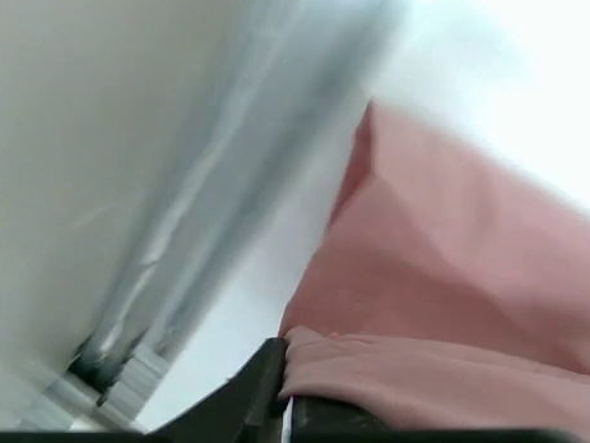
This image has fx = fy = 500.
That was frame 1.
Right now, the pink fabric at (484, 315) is 88 mm from the gripper tips.
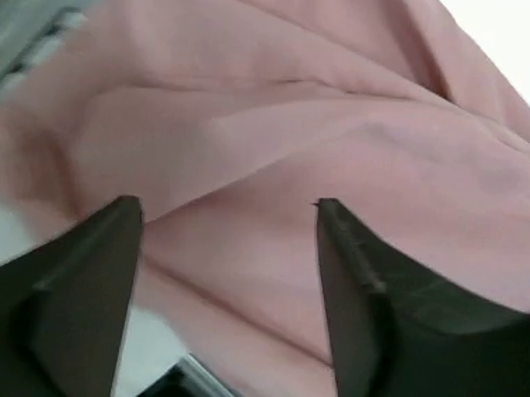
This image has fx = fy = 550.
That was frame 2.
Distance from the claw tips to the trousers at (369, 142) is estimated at 132 mm.
